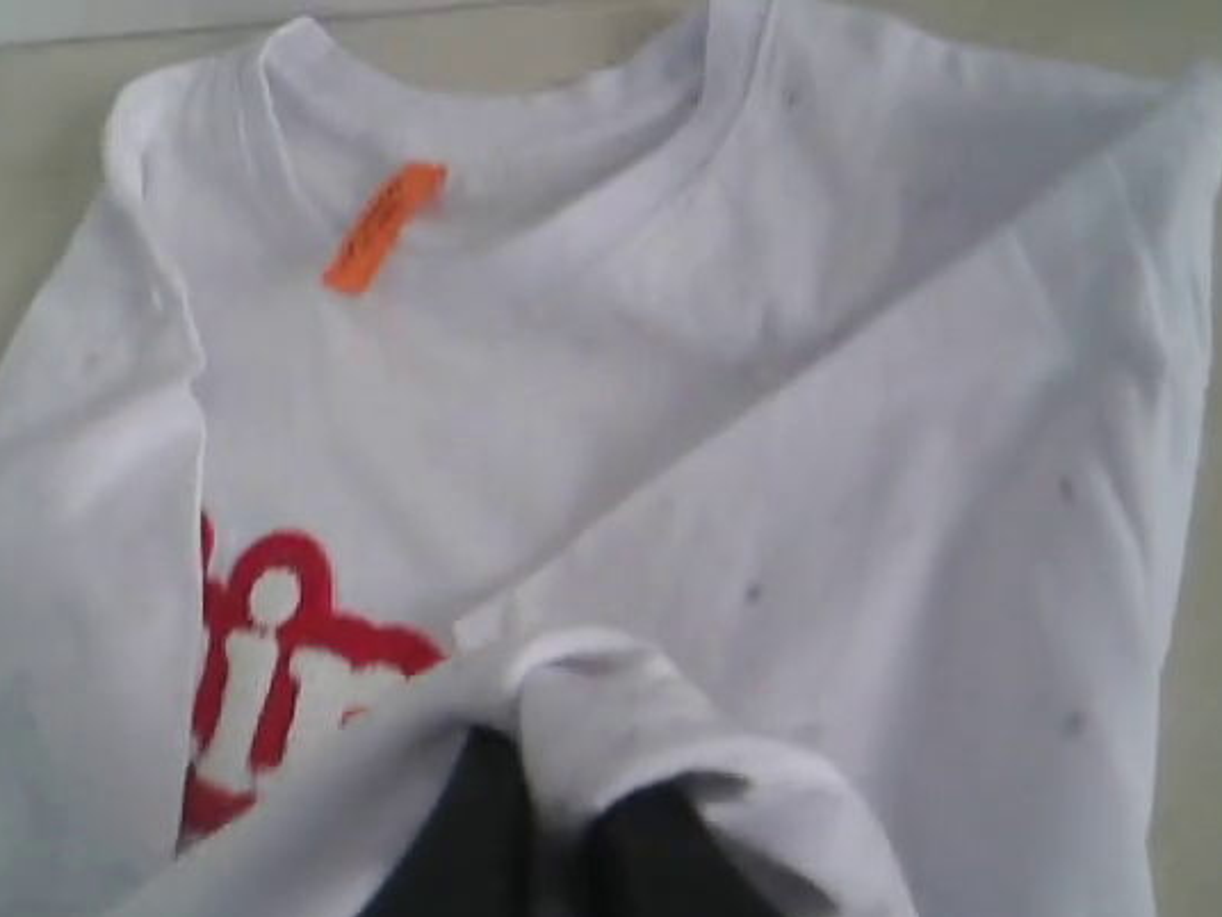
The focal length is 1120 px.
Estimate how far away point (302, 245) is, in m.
0.366
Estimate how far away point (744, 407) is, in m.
0.281
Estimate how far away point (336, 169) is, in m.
0.368
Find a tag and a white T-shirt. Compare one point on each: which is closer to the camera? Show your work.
Tag: at (416, 183), depth ≈ 34.9 cm
White T-shirt: at (780, 354), depth ≈ 28.0 cm
Comparison: 28.0 < 34.9
Answer: white T-shirt
